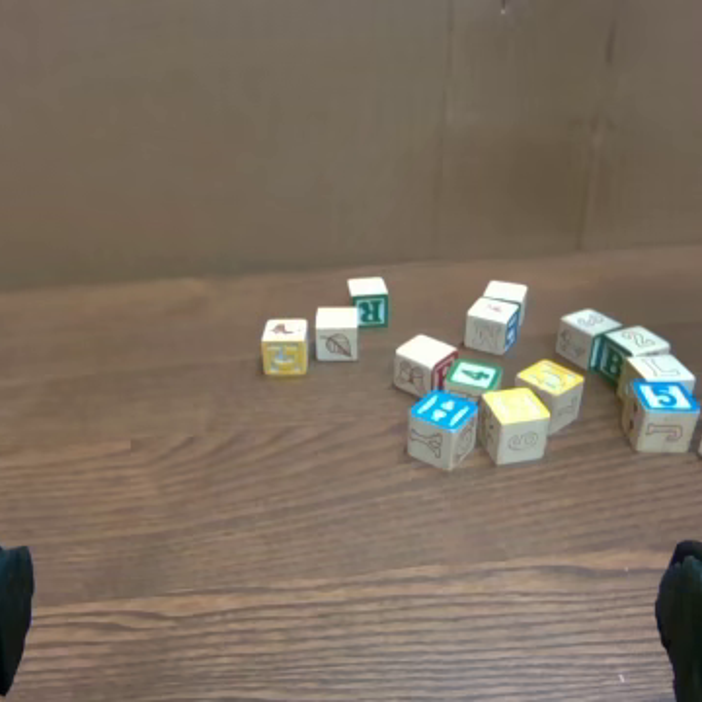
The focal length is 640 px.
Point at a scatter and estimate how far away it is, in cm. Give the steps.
Location: (441, 414)
Edge pixels: (439, 466), (444, 392)
Span in the image = sqrt((444 - 439)^2 + (466 - 392)^2) = 74 px
Real span ≈ 4.2 cm
Depth = focal length * real span / span in the image = 640 * 4.2 / 74 = 36.3 cm
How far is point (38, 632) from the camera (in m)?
0.280
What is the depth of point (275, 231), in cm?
62.1
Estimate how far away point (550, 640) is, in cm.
26.8
